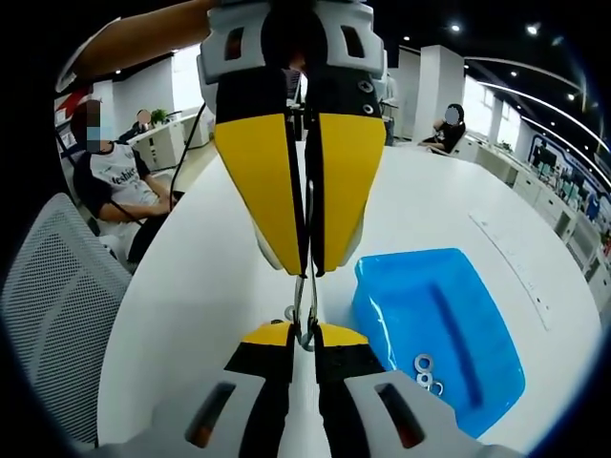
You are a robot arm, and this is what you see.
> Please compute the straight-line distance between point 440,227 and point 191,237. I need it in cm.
around 38.1 cm
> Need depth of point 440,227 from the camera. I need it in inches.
around 11.0 in
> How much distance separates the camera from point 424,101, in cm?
around 294.5 cm
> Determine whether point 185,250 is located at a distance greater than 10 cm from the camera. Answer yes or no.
yes
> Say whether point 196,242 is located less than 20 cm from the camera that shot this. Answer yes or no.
no
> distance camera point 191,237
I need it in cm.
around 24.7 cm
